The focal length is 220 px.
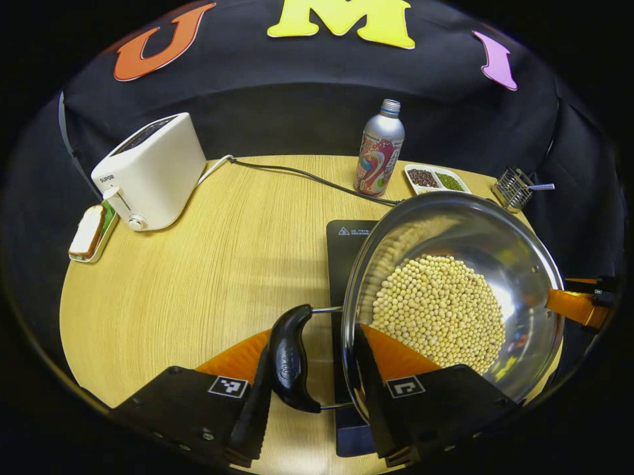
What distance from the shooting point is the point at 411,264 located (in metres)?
0.205

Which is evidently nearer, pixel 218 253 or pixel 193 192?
pixel 218 253

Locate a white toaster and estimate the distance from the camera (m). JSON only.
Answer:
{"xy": [150, 171], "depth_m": 0.212}

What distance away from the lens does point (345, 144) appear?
1.600 ft

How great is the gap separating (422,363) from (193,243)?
0.321 m

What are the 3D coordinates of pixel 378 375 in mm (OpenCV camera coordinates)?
(28, 74, 76)

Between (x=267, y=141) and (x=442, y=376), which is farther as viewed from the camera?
(x=267, y=141)

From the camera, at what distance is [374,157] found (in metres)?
0.276

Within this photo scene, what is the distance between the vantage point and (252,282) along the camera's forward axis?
9.88 inches

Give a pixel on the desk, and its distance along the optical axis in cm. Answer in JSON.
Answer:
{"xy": [219, 264], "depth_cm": 26.4}

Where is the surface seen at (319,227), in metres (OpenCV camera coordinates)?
(0.003, -0.016, 0.306)

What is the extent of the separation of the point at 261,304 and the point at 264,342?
0.123 m

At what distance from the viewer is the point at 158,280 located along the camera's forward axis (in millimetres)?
238

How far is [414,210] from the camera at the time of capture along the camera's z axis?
0.559ft

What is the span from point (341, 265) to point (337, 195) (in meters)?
0.178

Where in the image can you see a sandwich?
[88, 231]

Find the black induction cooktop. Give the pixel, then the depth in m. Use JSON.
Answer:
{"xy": [348, 237], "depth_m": 0.230}

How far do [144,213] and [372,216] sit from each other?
14.22 inches

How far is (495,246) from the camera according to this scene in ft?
0.621

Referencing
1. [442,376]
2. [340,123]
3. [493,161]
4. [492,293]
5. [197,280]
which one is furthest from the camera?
[493,161]

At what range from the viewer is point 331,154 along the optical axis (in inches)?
19.97

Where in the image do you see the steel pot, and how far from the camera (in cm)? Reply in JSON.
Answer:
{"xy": [496, 264], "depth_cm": 19.2}

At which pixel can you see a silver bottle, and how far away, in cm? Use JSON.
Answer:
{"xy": [379, 148], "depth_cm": 26.2}
